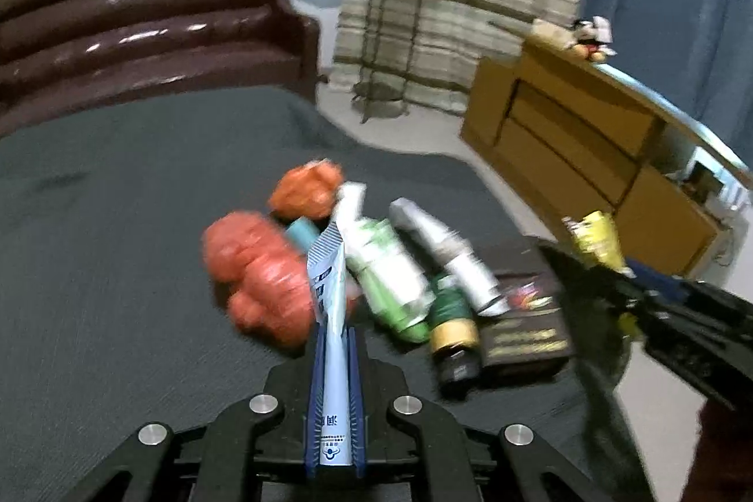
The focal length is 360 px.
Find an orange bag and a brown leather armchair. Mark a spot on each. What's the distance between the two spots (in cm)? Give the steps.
Orange bag: at (306, 191), depth ≈ 23.8 cm
Brown leather armchair: at (113, 32), depth ≈ 138.2 cm
Gap across the image ≈ 164.5 cm
Depth gap = 138.2 - 23.8 = 114.4 cm
Straight-line distance = √(gap across the image² + depth gap²) = √(164.5² + 114.4²) = 200.4 cm
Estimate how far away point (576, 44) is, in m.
0.98
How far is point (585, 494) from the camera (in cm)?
4.4
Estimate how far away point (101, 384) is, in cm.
14.9
